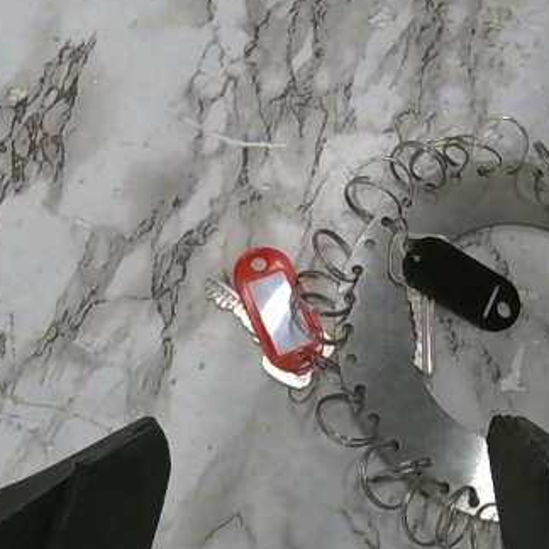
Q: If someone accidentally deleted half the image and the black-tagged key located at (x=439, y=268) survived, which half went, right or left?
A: Left
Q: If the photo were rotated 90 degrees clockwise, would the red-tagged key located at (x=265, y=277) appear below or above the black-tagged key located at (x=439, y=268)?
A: Above
